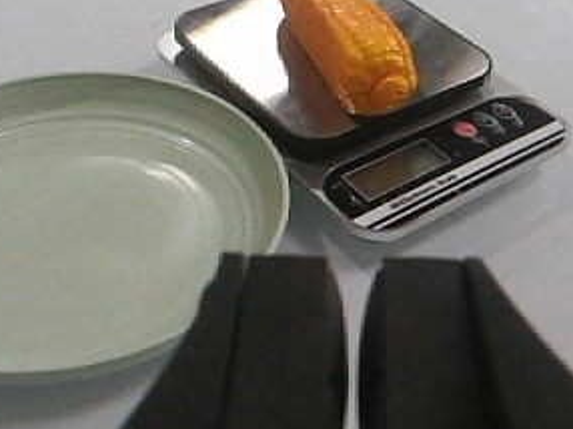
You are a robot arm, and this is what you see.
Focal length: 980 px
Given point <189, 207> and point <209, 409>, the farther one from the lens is point <189, 207>.
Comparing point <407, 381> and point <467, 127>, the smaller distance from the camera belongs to point <407, 381>.
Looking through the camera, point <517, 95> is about 53.4cm away.
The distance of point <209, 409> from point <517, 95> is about 47.6cm.
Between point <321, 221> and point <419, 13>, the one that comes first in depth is point <321, 221>.
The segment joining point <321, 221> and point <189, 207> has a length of 6.4cm.
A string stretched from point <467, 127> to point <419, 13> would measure 9.6cm.
